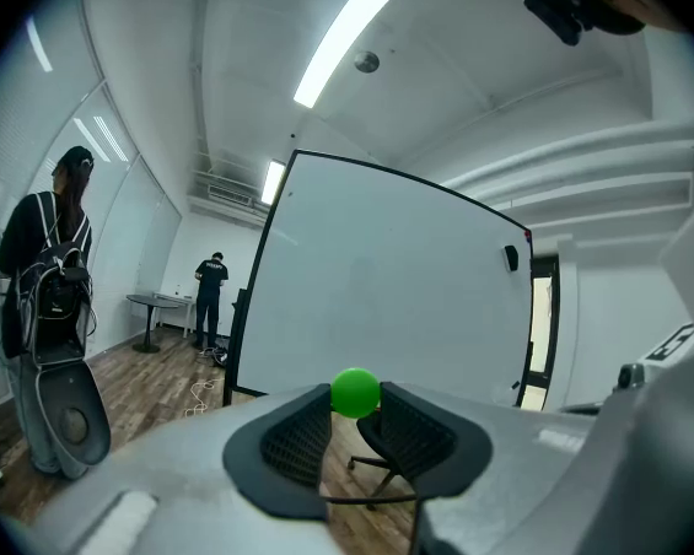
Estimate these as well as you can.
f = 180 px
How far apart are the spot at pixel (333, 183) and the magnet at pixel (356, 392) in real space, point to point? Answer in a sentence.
A string stretched from the spot at pixel (333, 183) to the magnet at pixel (356, 392) would measure 70.7 cm.

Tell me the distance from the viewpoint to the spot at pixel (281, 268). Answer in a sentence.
The distance between the camera and the spot at pixel (281, 268) comes out to 58.8 cm.

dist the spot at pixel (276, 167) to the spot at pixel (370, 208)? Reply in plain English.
Straight-line distance, the spot at pixel (276, 167) to the spot at pixel (370, 208): 224.7 cm.

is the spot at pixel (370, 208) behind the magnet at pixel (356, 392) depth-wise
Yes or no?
Yes.

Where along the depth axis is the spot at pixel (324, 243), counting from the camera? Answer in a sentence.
The spot at pixel (324, 243) appears at a camera distance of 61.8 cm.

